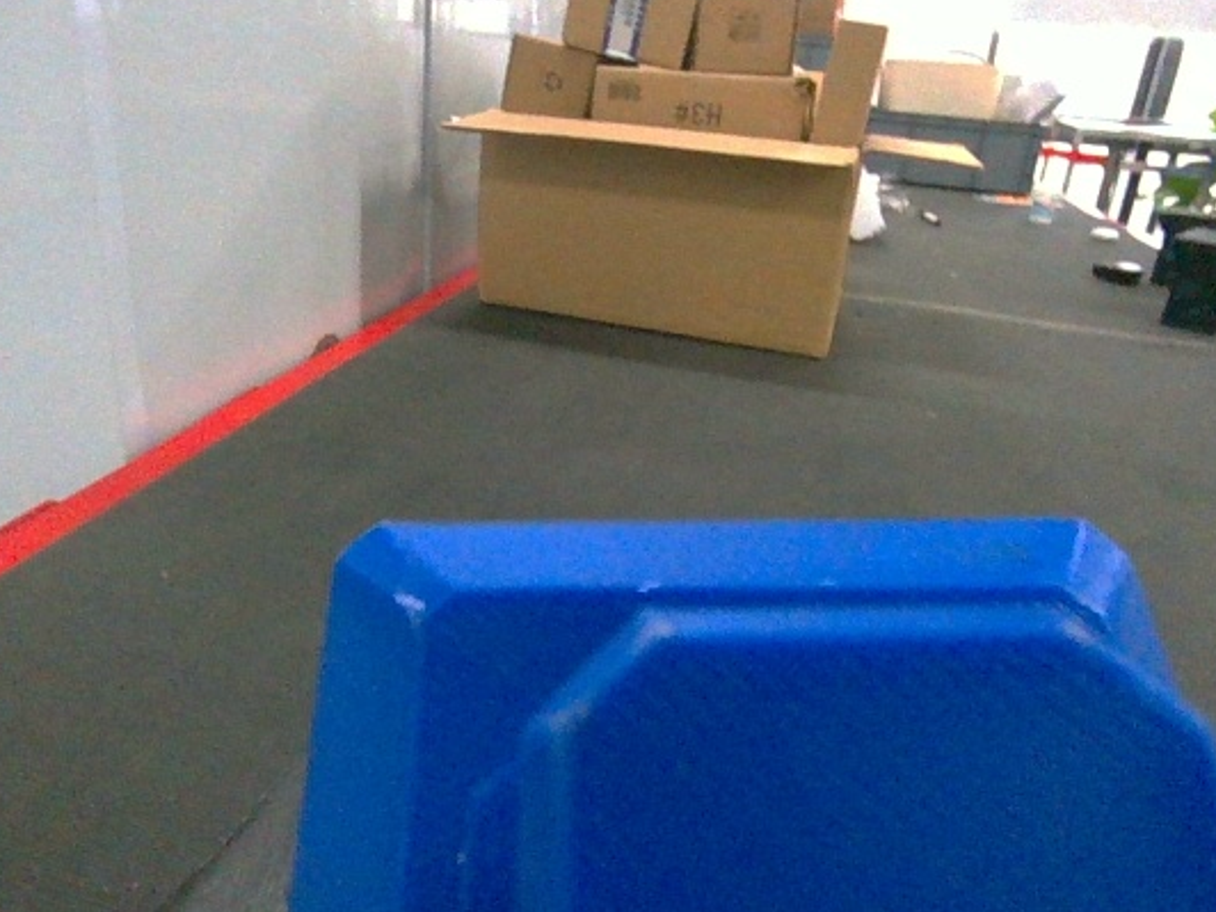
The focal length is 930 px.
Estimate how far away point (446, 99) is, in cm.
126.5
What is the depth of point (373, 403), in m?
0.90
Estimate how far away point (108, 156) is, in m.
0.69
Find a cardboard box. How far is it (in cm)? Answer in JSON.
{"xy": [625, 17], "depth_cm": 110.6}
